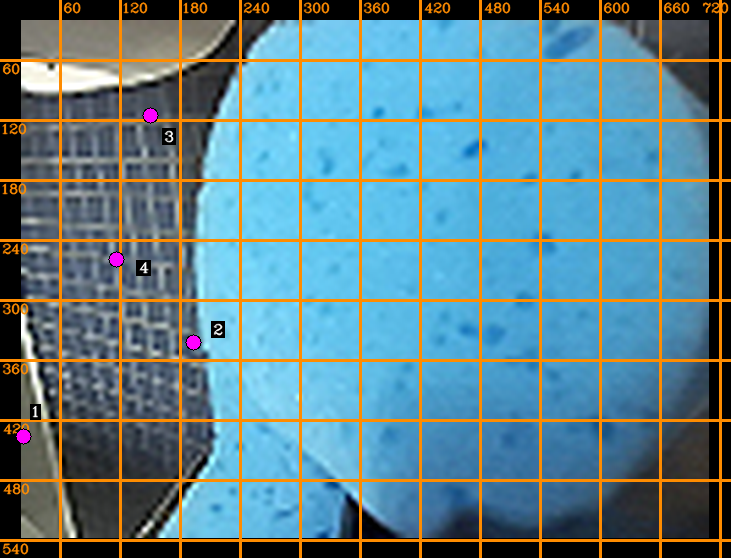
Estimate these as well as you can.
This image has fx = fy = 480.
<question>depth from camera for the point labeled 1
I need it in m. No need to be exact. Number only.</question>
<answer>0.94</answer>
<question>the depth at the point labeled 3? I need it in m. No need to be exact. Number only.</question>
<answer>0.62</answer>
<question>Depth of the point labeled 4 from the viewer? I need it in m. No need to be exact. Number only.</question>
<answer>0.73</answer>
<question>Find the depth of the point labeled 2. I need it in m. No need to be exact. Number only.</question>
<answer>0.71</answer>
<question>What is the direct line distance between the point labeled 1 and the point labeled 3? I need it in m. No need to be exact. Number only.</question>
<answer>0.77</answer>
